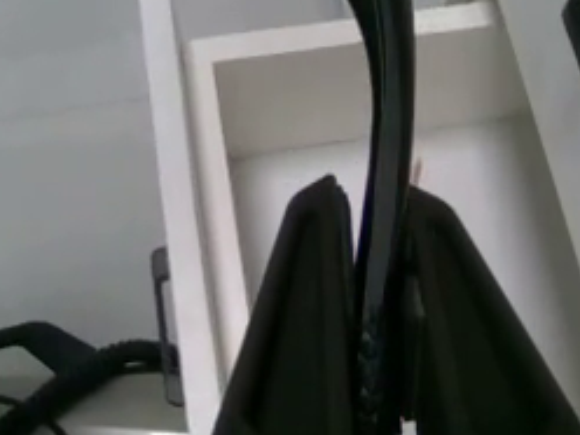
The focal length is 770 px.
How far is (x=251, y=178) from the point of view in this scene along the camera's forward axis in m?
0.585

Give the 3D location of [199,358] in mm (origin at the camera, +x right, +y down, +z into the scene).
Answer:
(-43, 69, 366)

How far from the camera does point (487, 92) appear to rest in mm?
538

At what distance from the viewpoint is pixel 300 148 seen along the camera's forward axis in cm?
58.6

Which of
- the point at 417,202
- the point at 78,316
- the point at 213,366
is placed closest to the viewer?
the point at 417,202

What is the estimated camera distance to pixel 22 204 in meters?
0.984

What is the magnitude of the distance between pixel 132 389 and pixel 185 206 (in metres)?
0.343

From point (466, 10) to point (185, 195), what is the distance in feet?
0.700

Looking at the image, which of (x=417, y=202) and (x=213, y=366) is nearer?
(x=417, y=202)

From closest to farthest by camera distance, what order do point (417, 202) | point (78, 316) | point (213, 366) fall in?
point (417, 202), point (213, 366), point (78, 316)

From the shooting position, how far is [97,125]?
101.4 centimetres

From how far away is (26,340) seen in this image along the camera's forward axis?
708 millimetres

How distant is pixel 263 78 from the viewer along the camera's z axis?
1.595 feet

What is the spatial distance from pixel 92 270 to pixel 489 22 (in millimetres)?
634

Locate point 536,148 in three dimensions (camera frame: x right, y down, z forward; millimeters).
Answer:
(189, -52, 574)

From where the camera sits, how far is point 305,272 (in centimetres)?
10.8

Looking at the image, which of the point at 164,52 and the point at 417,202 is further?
the point at 164,52

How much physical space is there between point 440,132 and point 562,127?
0.226 m

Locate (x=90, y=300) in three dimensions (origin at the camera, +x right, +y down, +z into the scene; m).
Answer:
(-0.243, 0.103, 0.932)

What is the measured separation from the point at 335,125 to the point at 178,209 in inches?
7.89

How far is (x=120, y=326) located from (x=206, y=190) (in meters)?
0.528

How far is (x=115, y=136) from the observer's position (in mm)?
1006
